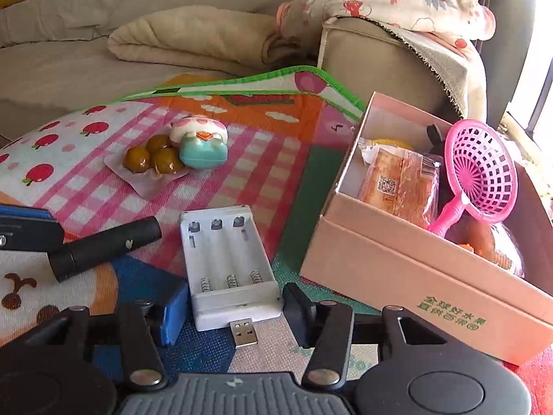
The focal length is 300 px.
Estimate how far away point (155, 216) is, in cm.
21.2
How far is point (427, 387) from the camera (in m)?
0.05
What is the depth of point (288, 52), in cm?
60.5
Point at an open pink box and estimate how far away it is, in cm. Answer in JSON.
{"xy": [411, 264], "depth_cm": 13.1}
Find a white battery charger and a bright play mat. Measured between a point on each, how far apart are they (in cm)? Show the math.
White battery charger: at (230, 260), depth ≈ 16.1 cm
Bright play mat: at (88, 147), depth ≈ 26.6 cm
Offset in the image plane ≈ 16.8 cm
Depth offset = 26.6 − 16.1 = 10.5 cm
Distance = √(offset in the image plane² + depth offset²) = √(16.8² + 10.5²) = 19.8 cm
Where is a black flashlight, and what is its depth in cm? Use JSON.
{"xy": [108, 246], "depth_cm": 16.8}
